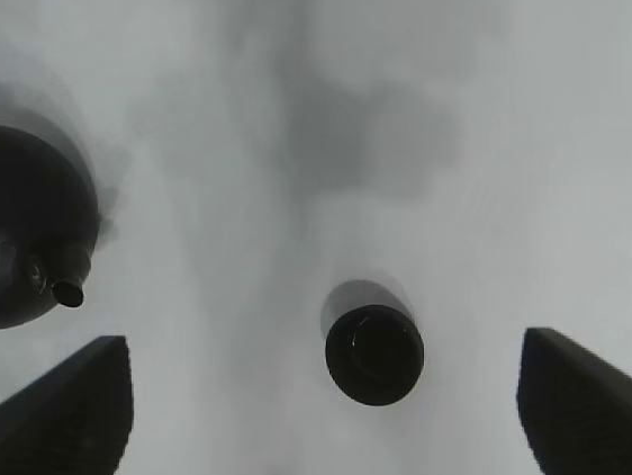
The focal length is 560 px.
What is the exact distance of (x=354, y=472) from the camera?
0.365m

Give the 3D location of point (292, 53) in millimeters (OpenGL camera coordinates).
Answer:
(-15, 123, -374)

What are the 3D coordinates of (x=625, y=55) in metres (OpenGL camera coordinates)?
(0.166, 0.097, -0.303)

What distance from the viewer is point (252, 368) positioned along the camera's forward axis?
1.280 ft

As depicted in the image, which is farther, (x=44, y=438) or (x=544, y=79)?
(x=544, y=79)

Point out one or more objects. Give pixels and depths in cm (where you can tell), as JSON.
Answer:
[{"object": "cup", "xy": [376, 356], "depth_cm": 33.8}, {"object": "teapot", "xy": [14, 229]}]

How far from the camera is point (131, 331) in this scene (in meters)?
0.417

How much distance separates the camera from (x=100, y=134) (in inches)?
16.13

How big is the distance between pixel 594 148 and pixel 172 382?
31.5cm

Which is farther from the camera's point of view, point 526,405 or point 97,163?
point 97,163

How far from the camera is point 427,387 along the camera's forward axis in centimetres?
34.7

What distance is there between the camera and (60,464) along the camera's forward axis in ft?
0.303

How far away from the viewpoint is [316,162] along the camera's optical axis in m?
0.370

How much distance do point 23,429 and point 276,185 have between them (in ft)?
1.002

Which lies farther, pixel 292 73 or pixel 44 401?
pixel 292 73

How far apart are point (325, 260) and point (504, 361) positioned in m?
0.123

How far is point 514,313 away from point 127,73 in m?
0.308

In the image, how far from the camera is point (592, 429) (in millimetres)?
94
